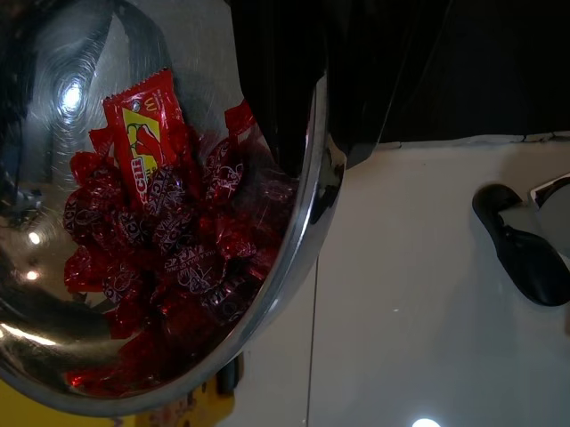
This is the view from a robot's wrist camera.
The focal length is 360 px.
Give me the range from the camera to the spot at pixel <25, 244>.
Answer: About 164 millimetres
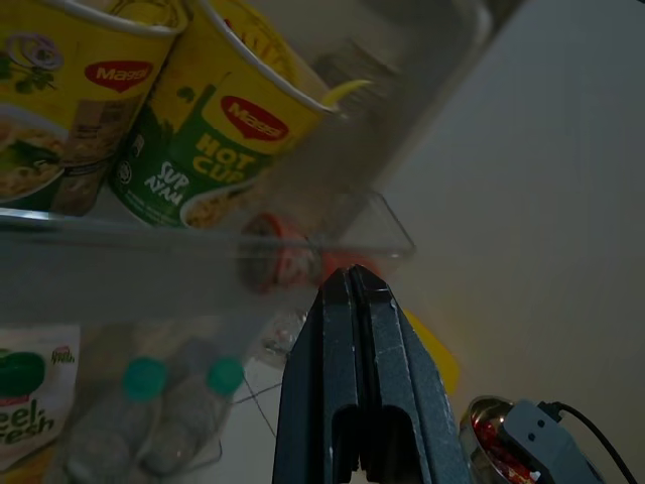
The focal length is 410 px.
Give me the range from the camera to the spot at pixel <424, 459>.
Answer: About 60 millimetres
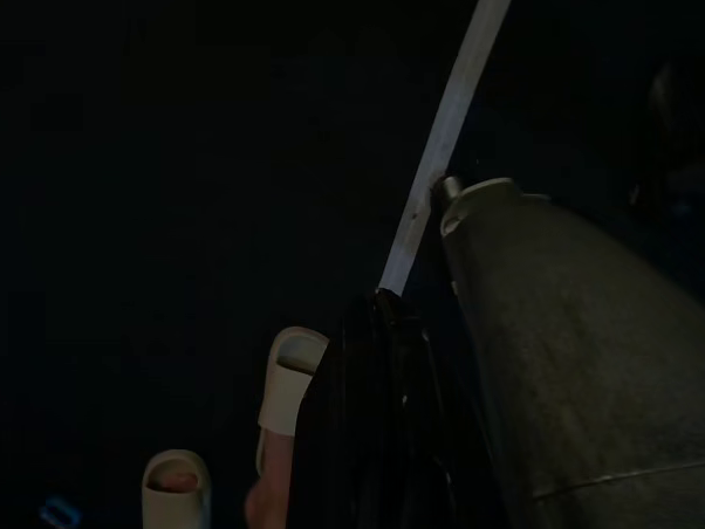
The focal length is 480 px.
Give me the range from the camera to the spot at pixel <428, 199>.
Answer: About 593 millimetres
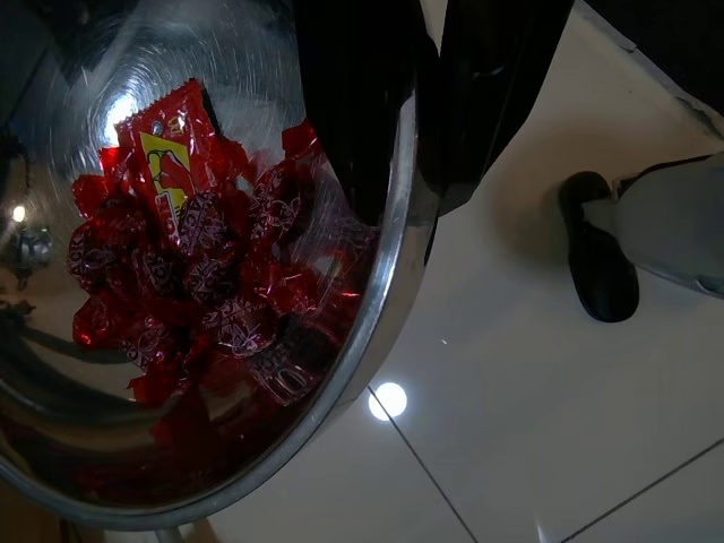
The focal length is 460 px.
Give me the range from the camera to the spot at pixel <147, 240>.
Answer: About 148 millimetres
